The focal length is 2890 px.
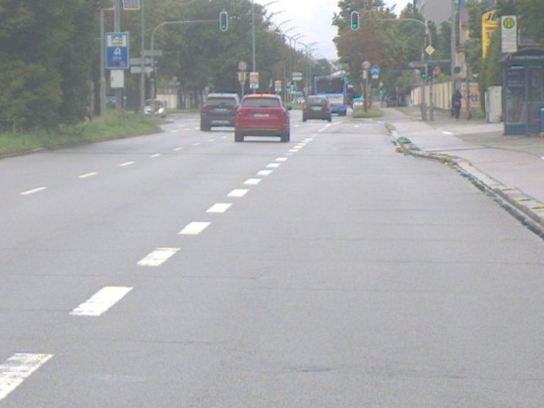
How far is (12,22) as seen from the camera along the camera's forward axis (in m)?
79.1

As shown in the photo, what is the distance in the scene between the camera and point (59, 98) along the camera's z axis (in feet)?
258

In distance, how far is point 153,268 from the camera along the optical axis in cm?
2582

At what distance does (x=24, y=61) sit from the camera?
3137 inches

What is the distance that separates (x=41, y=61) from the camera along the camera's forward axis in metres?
79.6
